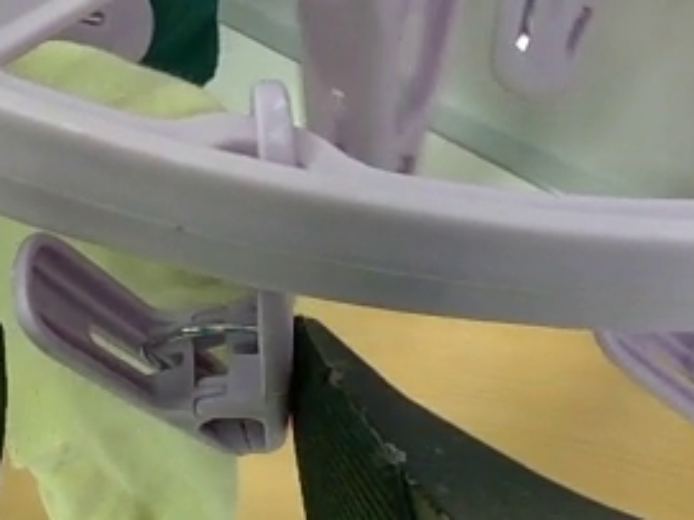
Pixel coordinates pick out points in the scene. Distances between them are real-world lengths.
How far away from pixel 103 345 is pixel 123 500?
105mm

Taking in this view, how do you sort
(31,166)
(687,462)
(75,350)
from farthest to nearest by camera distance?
(687,462) > (75,350) > (31,166)

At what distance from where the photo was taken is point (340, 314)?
22.06 inches

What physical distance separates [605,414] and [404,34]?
41.8cm

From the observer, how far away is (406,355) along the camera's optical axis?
545 millimetres

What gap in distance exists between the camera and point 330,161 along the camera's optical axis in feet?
0.312

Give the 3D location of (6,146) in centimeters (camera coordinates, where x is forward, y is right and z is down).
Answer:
(8.9, -3.1, -1.0)

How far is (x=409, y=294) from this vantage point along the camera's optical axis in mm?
99

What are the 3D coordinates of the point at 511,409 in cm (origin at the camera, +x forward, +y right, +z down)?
(52.8, 8.0, 7.4)

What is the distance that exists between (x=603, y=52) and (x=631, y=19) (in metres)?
0.028

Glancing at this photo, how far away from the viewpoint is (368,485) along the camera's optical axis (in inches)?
3.96

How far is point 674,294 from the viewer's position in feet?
0.338

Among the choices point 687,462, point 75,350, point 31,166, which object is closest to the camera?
point 31,166

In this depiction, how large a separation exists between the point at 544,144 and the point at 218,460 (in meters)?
0.465

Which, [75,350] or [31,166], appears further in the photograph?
[75,350]

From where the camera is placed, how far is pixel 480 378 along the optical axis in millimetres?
537

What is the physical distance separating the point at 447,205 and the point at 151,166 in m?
0.027

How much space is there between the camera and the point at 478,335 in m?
0.552

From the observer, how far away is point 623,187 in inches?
24.28

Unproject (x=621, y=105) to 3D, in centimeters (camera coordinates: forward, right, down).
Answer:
(57.5, 14.6, -8.5)

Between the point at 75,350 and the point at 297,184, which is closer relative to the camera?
the point at 297,184

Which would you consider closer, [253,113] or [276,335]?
[253,113]

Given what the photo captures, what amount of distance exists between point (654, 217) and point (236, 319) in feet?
0.176
